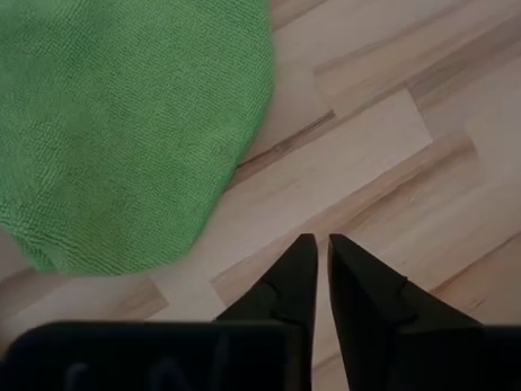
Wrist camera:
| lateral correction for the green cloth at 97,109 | left |
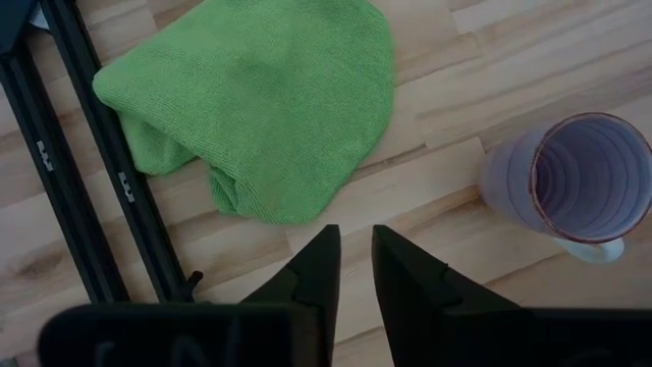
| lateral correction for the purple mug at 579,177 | right |
